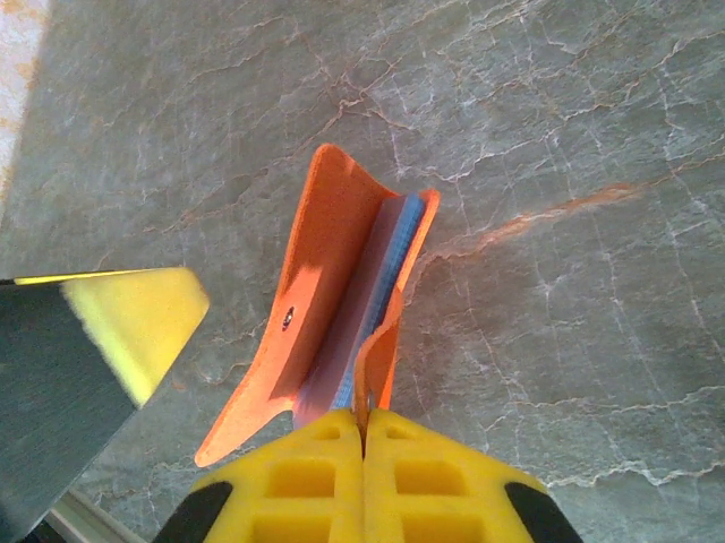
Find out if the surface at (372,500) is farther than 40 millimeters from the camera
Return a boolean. True
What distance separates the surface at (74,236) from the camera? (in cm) Approx. 35.8 centimeters
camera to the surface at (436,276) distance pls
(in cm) Approx. 17.4 centimeters
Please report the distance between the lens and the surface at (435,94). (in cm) Approx. 18.9 centimeters
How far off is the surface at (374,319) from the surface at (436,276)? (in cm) Approx. 4.8 centimeters
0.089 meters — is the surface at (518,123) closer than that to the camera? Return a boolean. False
